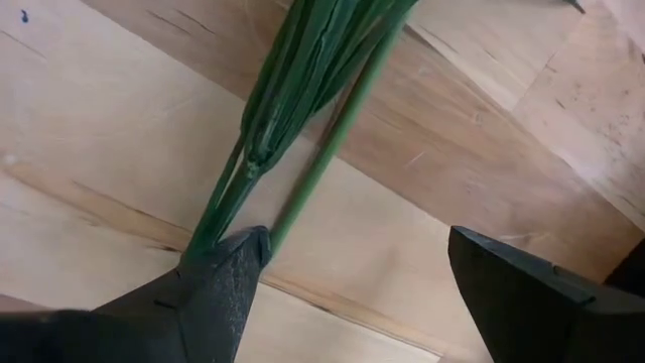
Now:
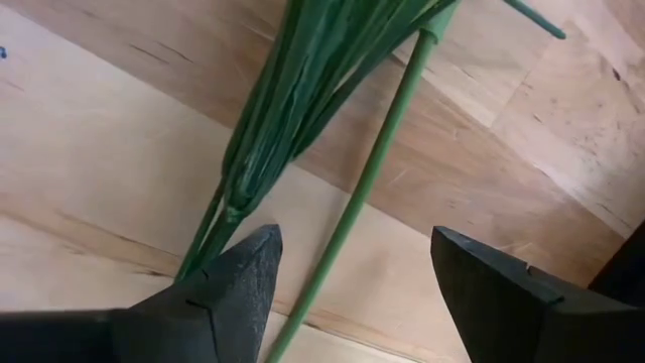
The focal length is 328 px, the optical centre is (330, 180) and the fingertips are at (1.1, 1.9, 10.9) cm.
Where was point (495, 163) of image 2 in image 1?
[514, 149]
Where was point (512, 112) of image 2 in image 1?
[535, 96]
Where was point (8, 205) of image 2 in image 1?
[25, 173]
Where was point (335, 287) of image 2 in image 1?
[347, 271]
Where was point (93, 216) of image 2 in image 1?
[107, 188]
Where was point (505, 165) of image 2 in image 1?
[525, 152]
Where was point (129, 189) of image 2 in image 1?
[145, 161]
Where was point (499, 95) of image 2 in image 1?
[522, 78]
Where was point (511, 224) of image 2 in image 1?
[529, 213]
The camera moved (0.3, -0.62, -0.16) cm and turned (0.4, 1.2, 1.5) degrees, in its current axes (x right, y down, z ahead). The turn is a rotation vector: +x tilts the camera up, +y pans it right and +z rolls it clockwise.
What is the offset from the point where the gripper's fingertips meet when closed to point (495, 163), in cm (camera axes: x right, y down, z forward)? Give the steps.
In image 1: (514, 149)
Lens distortion: small
With the camera's turn undone = (514, 149) rotated by (-0.4, -1.2, -1.5) degrees = (504, 147)
Parallax in y = 147 - 163 = -16 px
Pixels from centre = 147 - 180 = -33 px
Depth = (focal length * move down - pixels from centre * move ahead) / parallax = (328 * (-0.62) - (-33) * (-0.16)) / (-16) = (-203.36 - 5.28) / (-16) = -208.64 / (-16) = 13.0 cm
Right of the camera = (x - centre x) * depth / focal length = (495 - 330) * 13.0 / 328 = 6.5 cm
Down from the camera = (y - centre y) * depth / focal length = (163 - 180) * 13.0 / 328 = -0.7 cm
Offset = (right, down, depth) - fingertips = (6.5, -0.7, 13.0) - (1.1, 1.9, 10.9) = (5.4, -2.6, 2.1) cm
Would closing now pinch that exact spot? no
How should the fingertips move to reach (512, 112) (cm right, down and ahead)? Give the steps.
In image 1: (535, 96)
Lens distortion: small
With the camera's turn undone = (535, 96) rotated by (-0.4, -1.2, -1.5) degrees = (523, 94)
Parallax in y = 94 - 112 = -18 px
Pixels from centre = 94 - 180 = -86 px
Depth = (focal length * move down - pixels from centre * move ahead) / parallax = (328 * (-0.62) - (-86) * (-0.16)) / (-18) = (-203.36 - 13.76) / (-18) = -217.12 / (-18) = 12.1 cm
Right of the camera = (x - centre x) * depth / focal length = (512 - 330) * 12.1 / 328 = 6.7 cm
Down from the camera = (y - centre y) * depth / focal length = (112 - 180) * 12.1 / 328 = -2.5 cm
Offset = (right, down, depth) - fingertips = (6.7, -2.5, 12.1) - (1.1, 1.9, 10.9) = (5.6, -4.4, 1.2) cm
Would closing now pinch that exact spot? no
